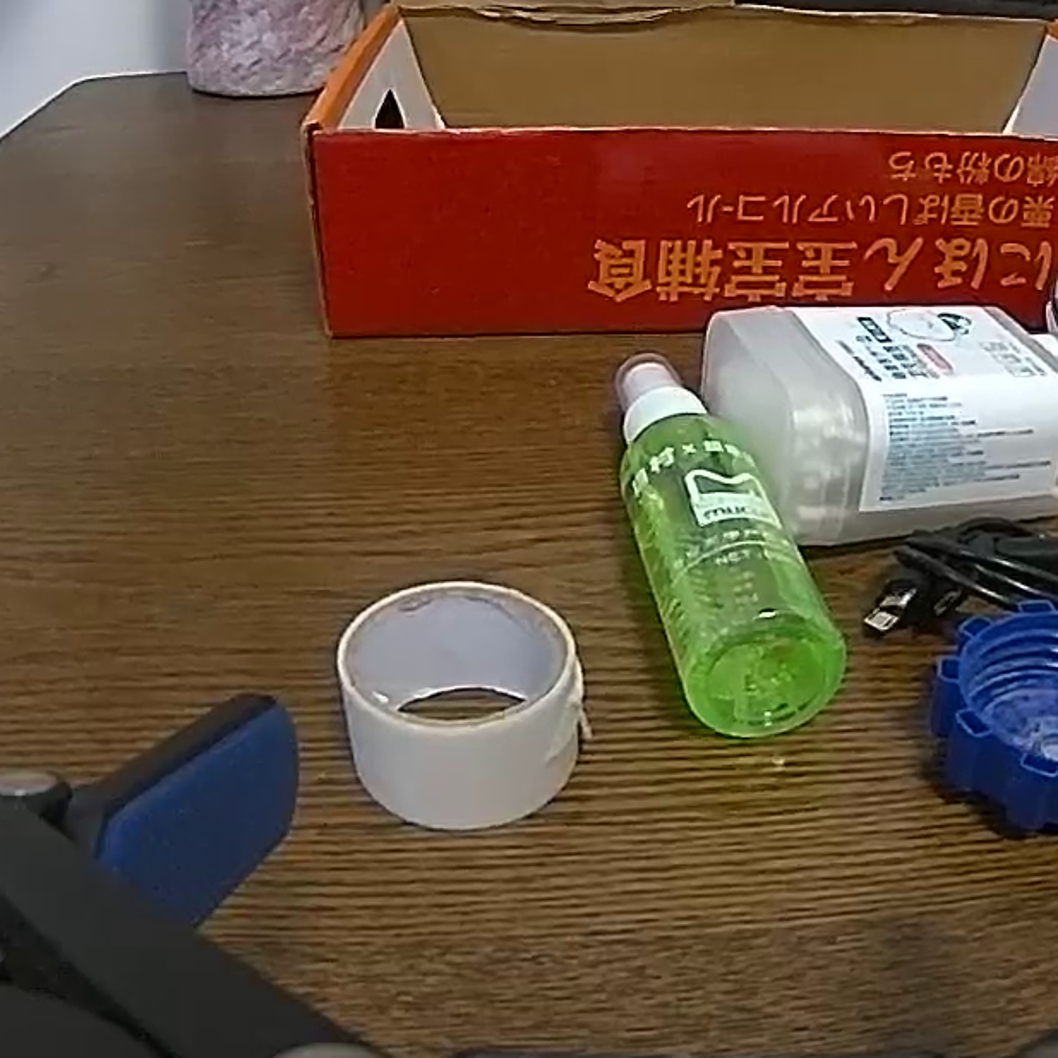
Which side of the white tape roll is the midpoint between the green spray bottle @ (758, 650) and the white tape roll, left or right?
right

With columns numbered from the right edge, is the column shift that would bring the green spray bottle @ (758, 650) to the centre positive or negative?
positive

